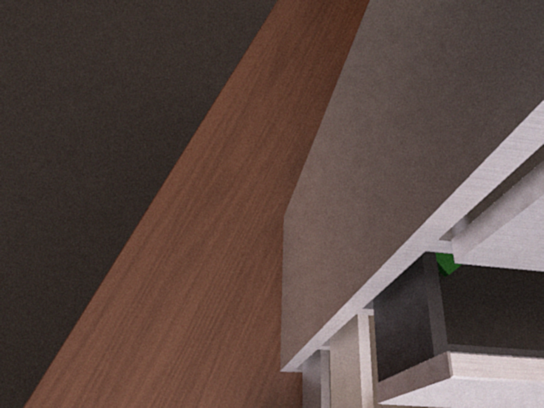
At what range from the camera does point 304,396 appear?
528 mm

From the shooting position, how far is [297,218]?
54.9 cm

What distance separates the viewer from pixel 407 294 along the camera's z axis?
29.2 cm

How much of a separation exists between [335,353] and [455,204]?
0.255 meters

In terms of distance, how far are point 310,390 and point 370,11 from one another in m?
0.358

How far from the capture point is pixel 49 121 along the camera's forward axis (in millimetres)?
1569

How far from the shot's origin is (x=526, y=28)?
0.164 meters

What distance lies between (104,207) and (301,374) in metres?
1.055

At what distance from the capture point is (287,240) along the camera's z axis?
23.70 inches

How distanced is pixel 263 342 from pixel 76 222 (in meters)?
1.021

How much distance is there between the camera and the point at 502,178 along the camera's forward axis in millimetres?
192

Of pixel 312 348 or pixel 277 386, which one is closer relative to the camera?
pixel 312 348

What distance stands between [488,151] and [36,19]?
1.914 metres

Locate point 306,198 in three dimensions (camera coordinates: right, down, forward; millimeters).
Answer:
(35, -6, 511)

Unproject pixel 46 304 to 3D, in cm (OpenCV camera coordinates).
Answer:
(-58.8, 26.3, 131.2)

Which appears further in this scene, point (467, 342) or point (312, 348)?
point (312, 348)

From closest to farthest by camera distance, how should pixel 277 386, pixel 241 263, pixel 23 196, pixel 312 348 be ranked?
pixel 312 348
pixel 277 386
pixel 241 263
pixel 23 196

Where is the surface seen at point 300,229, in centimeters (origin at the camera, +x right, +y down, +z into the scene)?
(3.0, 2.6, 52.7)

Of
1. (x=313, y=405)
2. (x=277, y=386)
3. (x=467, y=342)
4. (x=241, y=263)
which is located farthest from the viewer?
(x=241, y=263)

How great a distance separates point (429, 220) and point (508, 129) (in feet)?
0.214

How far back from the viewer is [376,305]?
1.118 ft

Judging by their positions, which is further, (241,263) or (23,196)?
(23,196)

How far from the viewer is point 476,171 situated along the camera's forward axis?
18.8cm
